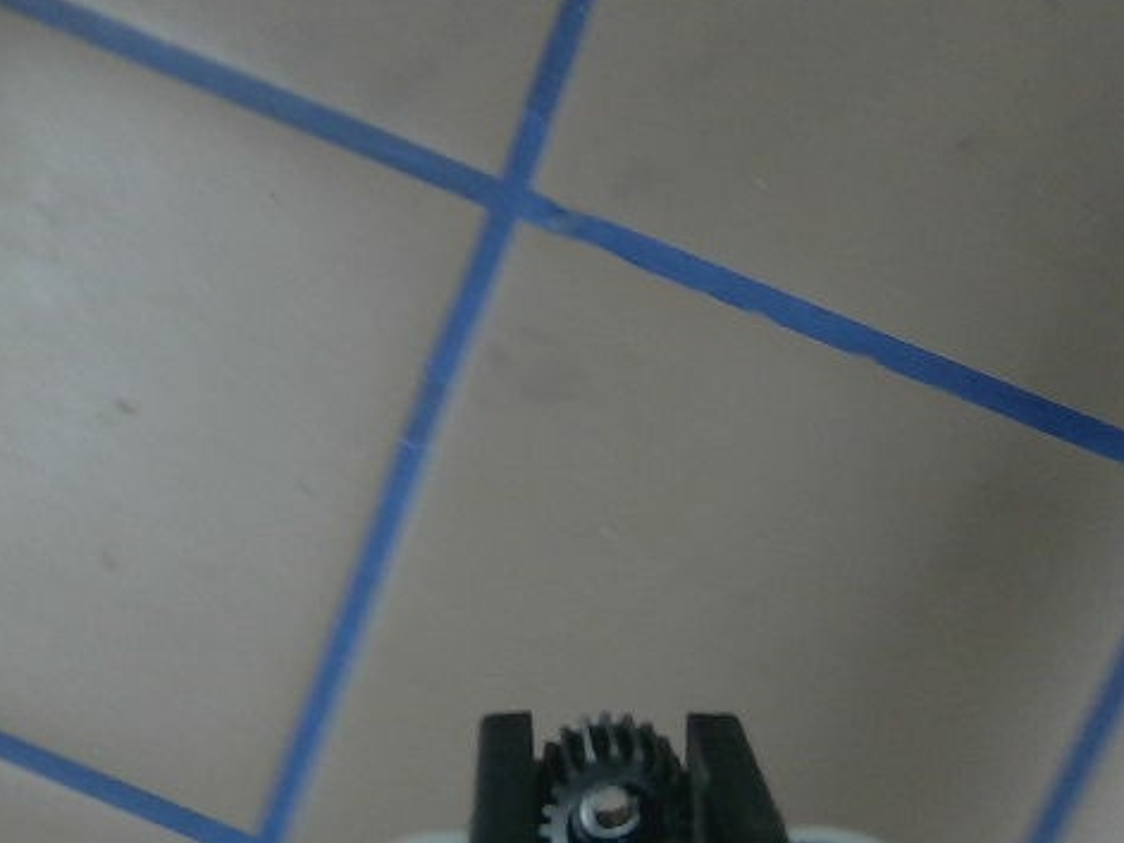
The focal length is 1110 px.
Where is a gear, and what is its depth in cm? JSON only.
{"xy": [614, 813], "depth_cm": 14.4}
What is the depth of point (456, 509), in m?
0.364
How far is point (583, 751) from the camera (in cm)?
14.4
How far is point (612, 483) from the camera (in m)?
0.359
